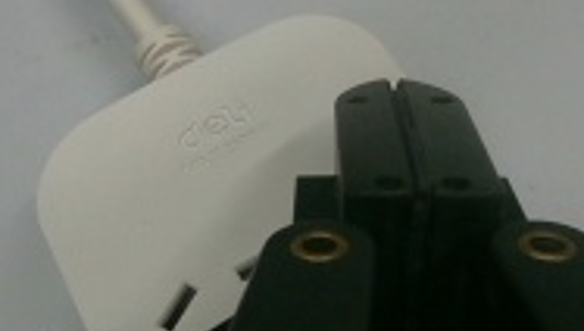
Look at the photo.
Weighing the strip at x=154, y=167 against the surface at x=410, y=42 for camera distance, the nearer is the strip at x=154, y=167.
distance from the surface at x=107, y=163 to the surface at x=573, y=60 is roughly 10 cm
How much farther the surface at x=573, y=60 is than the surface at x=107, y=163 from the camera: 3 cm.
